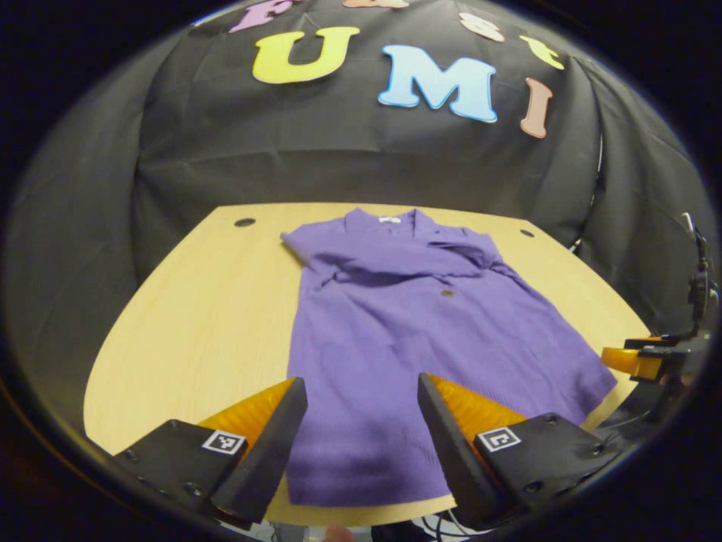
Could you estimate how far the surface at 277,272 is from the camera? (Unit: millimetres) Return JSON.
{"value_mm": 390}

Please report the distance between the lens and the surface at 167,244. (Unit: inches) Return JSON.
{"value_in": 31.0}

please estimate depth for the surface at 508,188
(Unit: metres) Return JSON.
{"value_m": 0.711}

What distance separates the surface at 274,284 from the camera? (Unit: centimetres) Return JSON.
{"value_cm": 36.2}

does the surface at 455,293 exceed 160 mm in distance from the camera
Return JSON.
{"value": true}

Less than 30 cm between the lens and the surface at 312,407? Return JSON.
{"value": true}

